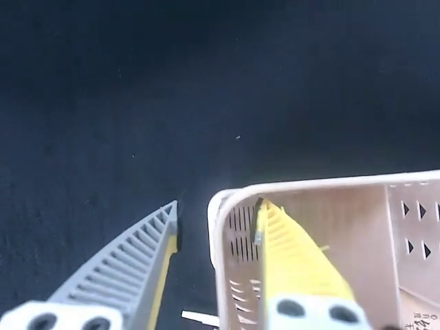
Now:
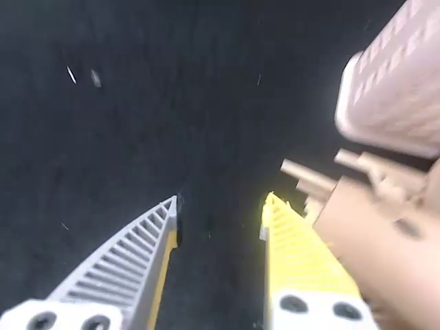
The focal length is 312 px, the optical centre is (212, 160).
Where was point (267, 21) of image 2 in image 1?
[143, 150]
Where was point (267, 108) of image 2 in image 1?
hidden
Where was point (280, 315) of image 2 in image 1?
on the gripper
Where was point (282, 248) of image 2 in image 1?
on the gripper
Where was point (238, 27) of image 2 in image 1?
[116, 165]
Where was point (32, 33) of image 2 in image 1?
out of view
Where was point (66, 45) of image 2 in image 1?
out of view
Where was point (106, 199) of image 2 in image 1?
out of view
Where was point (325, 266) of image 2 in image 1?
on the gripper
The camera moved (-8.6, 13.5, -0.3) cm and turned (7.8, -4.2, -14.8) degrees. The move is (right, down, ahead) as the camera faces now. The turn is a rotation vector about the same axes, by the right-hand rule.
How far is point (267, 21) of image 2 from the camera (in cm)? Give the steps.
Match in image 1: (143, 150)
Lens distortion: small
Without the rotation = (143, 150) rotated by (-7.8, 4.2, 14.8) degrees = (166, 178)
Shift in y = 178 − 21 = 157 px
Pixels from centre = 178 − 160 = 18 px
Depth = (focal length × move down − pixels from centre × move ahead) ÷ shift = (312 × 13.5 − 18 × (-0.3)) ÷ 157 = (4212 − (-5.4)) ÷ 157 = 4217.4 ÷ 157 = 26.9 cm
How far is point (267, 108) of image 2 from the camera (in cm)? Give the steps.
Match in image 1: hidden, so can't triangulate
Estimated depth ≈ 25.3 cm
